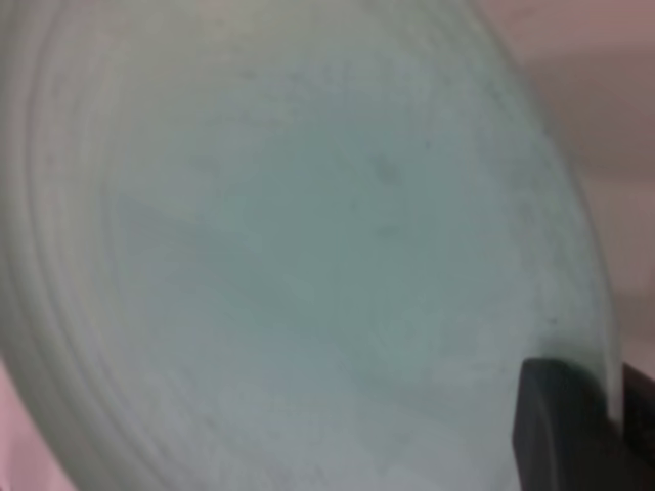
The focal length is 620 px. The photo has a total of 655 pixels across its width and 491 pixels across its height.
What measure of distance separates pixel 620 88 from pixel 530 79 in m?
0.02

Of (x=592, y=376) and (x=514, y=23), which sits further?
(x=514, y=23)

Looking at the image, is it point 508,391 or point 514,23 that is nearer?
point 508,391

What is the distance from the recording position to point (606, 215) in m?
0.14

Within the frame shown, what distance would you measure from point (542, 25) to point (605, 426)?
95 mm

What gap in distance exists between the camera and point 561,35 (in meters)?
0.15

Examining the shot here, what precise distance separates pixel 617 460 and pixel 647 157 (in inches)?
2.87

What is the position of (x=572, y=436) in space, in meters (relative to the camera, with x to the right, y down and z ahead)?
(0.038, 0.028, 0.095)

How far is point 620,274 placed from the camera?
0.467 ft

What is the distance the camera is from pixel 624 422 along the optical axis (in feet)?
0.36

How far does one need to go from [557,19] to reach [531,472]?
10.1 cm

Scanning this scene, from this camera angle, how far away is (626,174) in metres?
0.14

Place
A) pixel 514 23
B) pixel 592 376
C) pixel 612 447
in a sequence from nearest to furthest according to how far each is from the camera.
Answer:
1. pixel 612 447
2. pixel 592 376
3. pixel 514 23

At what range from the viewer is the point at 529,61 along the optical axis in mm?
153

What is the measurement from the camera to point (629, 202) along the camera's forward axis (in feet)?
0.45

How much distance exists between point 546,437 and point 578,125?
0.08 m

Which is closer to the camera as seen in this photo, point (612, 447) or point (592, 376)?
point (612, 447)

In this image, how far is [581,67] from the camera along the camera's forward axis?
5.63 inches

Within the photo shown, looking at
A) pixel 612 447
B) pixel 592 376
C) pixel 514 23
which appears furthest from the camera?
pixel 514 23

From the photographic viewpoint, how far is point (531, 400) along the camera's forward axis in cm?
11.3

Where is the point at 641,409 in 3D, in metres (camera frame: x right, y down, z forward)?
(0.054, 0.027, 0.107)

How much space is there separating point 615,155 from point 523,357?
0.05 m

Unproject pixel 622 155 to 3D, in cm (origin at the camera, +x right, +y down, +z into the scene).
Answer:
(6.6, -2.1, 13.8)
